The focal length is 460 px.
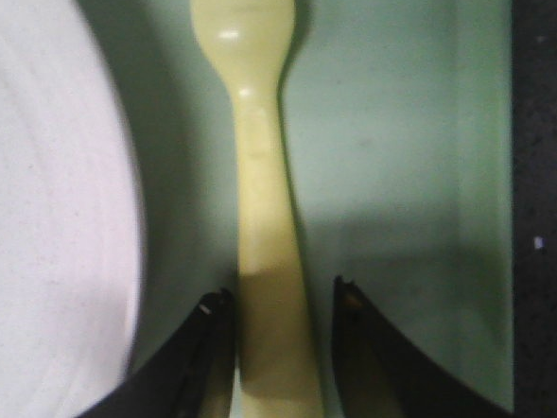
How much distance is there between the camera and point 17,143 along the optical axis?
129mm

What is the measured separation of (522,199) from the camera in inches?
4.65

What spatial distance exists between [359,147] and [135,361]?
8.6 centimetres

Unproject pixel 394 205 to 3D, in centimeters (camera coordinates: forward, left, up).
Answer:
(12.0, -3.0, 0.1)

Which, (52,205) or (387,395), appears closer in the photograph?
(387,395)

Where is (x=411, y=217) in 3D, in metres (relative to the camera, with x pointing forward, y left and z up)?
(0.120, -0.034, -0.002)

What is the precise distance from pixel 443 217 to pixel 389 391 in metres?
0.059

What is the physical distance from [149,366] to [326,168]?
0.065m

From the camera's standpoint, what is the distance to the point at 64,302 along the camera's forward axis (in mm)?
131

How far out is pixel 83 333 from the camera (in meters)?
0.131

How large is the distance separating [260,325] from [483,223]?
0.061 m

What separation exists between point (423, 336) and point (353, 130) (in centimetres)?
5.6

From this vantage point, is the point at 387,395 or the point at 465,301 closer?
the point at 387,395

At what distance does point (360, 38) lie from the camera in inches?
4.63

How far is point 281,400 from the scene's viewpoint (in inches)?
4.66

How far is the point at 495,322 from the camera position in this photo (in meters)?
0.119

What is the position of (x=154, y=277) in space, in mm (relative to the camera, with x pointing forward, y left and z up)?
(130, 34, -19)

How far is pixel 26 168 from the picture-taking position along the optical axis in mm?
129

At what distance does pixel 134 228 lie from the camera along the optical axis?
98 mm

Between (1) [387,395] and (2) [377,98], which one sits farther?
(2) [377,98]

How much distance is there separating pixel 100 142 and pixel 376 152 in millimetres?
72
